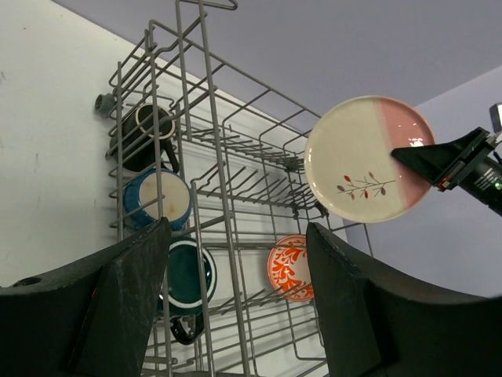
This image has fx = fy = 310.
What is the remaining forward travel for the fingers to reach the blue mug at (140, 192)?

5.4 inches

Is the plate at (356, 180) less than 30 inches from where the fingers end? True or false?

true

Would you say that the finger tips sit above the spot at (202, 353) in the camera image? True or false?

true

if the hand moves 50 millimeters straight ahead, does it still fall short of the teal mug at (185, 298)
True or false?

false

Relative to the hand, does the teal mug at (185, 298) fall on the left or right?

left

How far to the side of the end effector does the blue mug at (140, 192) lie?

4.7 inches to the left

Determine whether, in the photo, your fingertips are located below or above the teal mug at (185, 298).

above

